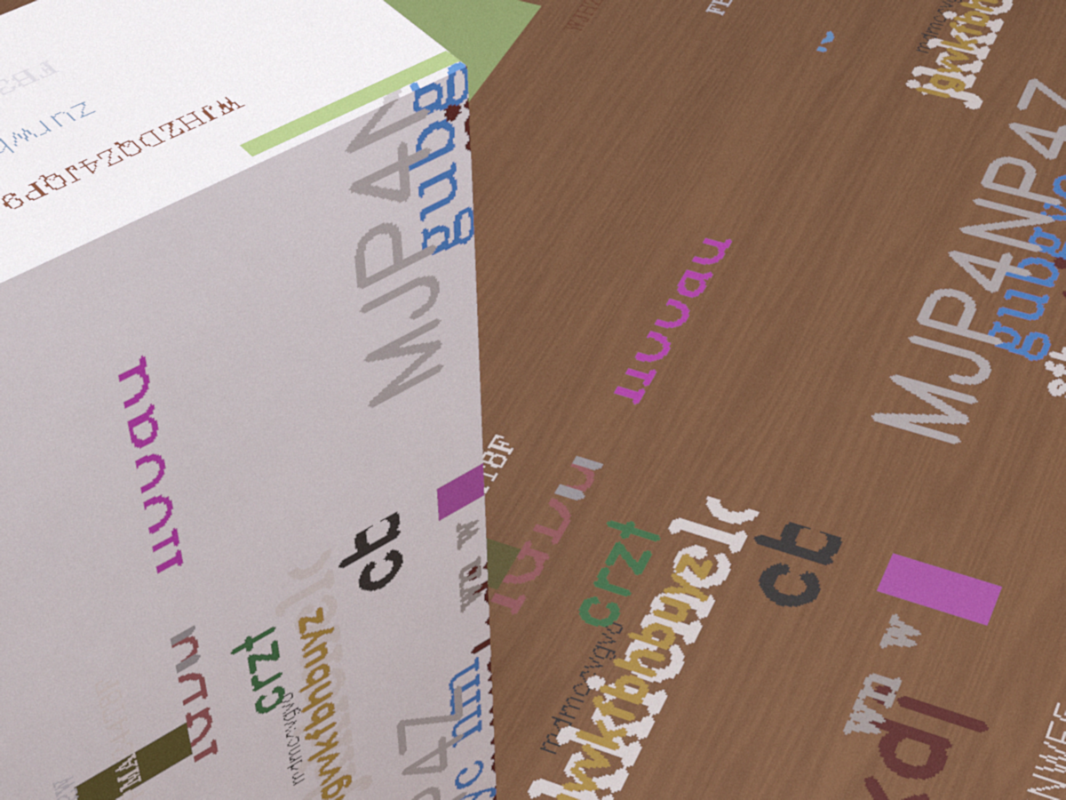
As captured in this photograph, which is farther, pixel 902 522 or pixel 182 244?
pixel 902 522

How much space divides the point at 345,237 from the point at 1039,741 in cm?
32.8

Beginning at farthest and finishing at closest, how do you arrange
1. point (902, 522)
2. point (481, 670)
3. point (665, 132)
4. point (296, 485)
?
point (665, 132) > point (902, 522) > point (481, 670) > point (296, 485)

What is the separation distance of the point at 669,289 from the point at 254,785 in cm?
35.3

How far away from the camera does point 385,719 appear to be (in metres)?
0.42

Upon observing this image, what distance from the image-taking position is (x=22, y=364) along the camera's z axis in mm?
312

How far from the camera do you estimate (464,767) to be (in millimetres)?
450

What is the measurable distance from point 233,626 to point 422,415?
48mm

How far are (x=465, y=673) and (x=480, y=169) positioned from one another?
36.9 centimetres

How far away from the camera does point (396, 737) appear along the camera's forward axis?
0.43 metres

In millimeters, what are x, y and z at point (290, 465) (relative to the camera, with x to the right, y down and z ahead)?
(-39, 11, 362)

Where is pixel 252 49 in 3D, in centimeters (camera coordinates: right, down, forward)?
(-4.2, -5.3, 33.7)

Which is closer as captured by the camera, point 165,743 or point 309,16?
point 309,16

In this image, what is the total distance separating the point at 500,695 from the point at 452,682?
183mm

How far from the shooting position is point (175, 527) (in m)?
0.35

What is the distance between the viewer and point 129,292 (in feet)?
1.04

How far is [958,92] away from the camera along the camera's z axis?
2.634 ft

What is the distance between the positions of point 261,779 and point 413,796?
0.152 feet

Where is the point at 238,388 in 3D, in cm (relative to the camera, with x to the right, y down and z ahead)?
(-4.5, -0.2, 34.3)

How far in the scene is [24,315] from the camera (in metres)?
0.31

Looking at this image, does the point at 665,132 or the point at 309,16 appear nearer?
the point at 309,16

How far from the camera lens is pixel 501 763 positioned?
1.951ft

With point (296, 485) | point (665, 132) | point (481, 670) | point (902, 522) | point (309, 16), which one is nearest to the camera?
point (309, 16)
